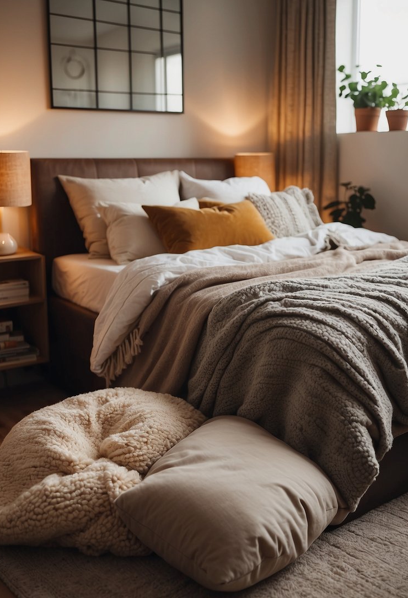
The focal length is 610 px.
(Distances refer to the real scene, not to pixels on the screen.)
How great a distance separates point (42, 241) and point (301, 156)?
2023 millimetres

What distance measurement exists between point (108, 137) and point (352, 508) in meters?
2.72

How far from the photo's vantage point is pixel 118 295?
8.39 feet

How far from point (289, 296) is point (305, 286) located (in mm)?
149

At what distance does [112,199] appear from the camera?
333 cm

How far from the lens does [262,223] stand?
329 centimetres

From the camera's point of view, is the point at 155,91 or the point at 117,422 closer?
the point at 117,422

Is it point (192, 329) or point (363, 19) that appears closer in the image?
point (192, 329)

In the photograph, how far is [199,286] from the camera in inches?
93.0

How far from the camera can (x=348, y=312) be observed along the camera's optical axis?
1.91m

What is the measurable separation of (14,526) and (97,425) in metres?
0.43

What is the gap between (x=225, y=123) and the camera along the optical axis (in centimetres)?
431

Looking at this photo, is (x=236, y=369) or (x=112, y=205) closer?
(x=236, y=369)

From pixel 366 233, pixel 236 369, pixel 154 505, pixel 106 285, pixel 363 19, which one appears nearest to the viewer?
pixel 154 505

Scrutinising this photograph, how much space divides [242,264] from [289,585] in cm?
143

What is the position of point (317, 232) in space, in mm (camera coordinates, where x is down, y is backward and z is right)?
(-362, -3311, 617)

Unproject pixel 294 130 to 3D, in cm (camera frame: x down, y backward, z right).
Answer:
(-122, -441, 65)

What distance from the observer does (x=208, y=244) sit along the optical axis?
3072 mm

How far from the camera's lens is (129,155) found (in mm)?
3820

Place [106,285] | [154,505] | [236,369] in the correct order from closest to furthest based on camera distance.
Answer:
[154,505]
[236,369]
[106,285]

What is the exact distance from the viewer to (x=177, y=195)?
3.59 m

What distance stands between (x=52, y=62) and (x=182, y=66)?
3.07 ft

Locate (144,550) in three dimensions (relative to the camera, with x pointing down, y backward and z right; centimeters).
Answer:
(69, -170, -17)
